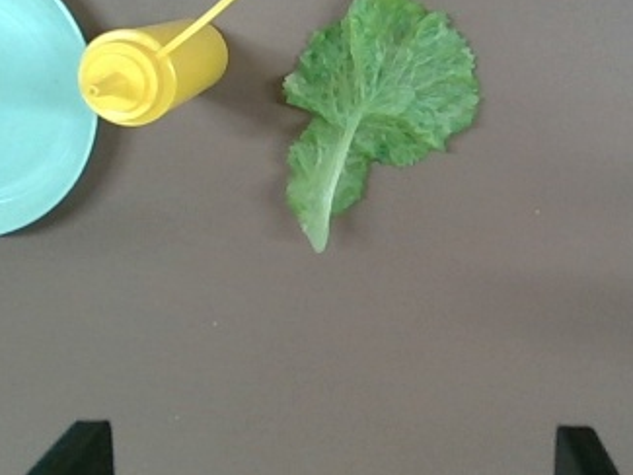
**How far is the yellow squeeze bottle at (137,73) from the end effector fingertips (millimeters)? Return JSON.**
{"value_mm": 241}

